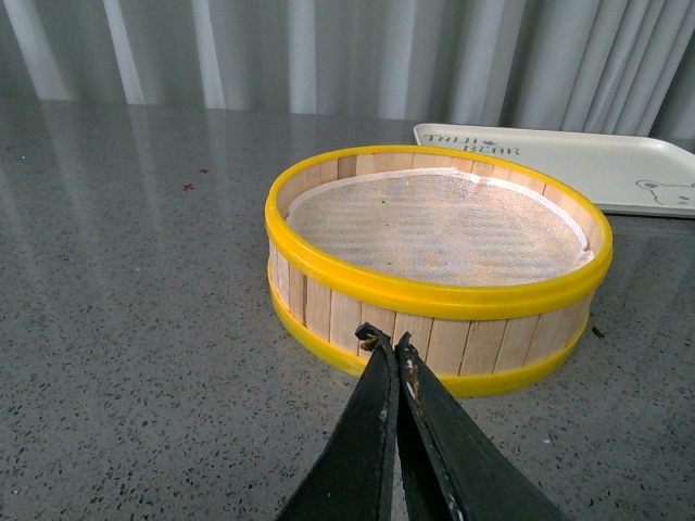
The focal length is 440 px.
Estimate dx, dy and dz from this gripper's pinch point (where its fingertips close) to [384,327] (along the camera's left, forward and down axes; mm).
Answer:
(-10, 111, 8)

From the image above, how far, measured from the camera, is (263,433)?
20.4 centimetres

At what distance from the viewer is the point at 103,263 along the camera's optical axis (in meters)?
0.32

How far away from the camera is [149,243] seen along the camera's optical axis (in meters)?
0.35

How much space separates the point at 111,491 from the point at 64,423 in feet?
0.16

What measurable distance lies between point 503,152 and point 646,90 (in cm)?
29.7

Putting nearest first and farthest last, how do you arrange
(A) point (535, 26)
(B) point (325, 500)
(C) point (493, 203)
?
(B) point (325, 500), (C) point (493, 203), (A) point (535, 26)

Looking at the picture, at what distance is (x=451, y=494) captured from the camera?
6.0 cm

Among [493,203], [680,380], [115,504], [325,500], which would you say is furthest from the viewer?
[493,203]

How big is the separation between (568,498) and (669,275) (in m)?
0.25

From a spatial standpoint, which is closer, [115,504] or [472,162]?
[115,504]

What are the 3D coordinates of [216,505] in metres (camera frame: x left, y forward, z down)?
(0.053, 0.175, 0.097)

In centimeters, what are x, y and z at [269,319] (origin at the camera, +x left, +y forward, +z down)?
(4.8, 27.3, 3.3)

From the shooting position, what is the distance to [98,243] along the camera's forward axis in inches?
13.48

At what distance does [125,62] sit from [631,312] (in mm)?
759

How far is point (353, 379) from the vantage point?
0.24m

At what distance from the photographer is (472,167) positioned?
36.9 cm

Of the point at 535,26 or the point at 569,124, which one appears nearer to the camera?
the point at 535,26

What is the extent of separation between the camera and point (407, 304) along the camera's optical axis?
7.86 inches

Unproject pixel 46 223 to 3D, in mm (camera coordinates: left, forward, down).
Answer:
(258, 368, -38)

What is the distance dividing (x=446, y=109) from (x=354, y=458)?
2.507ft

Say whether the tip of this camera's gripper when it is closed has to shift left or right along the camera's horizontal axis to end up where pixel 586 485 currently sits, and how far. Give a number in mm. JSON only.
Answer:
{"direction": "right", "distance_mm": 97}

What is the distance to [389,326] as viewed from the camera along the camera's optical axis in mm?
211

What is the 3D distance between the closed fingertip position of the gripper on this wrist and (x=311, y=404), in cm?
13.1

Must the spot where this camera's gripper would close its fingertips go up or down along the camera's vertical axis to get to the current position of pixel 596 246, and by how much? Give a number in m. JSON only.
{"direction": "up", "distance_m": 0.033}

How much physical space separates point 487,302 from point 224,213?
27.3 cm

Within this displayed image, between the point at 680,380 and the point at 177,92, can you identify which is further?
the point at 177,92
